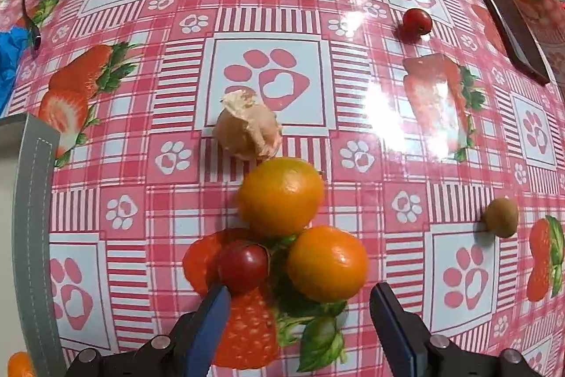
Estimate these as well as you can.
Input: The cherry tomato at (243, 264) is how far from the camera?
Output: 112 mm
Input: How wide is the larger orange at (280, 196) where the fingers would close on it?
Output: 36 mm
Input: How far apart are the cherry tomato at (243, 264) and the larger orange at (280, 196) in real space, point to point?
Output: 33 mm
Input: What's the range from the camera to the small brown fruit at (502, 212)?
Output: 137 mm
